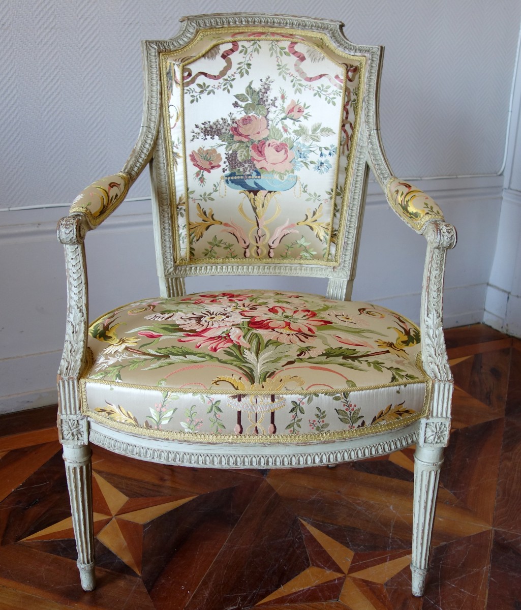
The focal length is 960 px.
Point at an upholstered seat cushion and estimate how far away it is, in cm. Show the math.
Location: (254, 368)
Endpoints: (88, 368), (420, 368)
Size in pixels = 420 - 88 = 332 px
Real size ~ 51.8 cm
Depth = focal length * real size / size in pixels = 960 * 51.8 / 332 = 149.8 cm
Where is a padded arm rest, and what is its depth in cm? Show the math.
Location: (101, 198)
Endpoints: (70, 213), (129, 176)
Size in pixels = sqrt((129 - 70)**2 + (213 - 176)**2) = 70 px
Real size ~ 11.6 cm
Depth = focal length * real size / size in pixels = 960 * 11.6 / 70 = 159.1 cm
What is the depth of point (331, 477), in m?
1.981
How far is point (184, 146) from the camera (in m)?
1.767
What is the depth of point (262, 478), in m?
1.975
